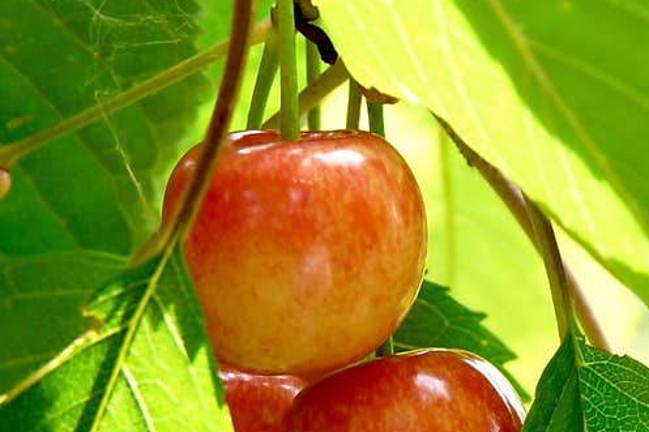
[request] Can I get the width of the cherry seen at (x=302, y=248)? Tell me briefly.
[reply] I'd say 2.2 centimetres.
[request] Tell me the distance from the viewpoint to the cherry cluster. Tell me briefly.
[reply] Somewhere near 19.3 centimetres.
[request] Along the viewing direction, how far away is the cherry seen at (x=302, y=248)? Tell me briefly.
[reply] That's 17.8 centimetres.
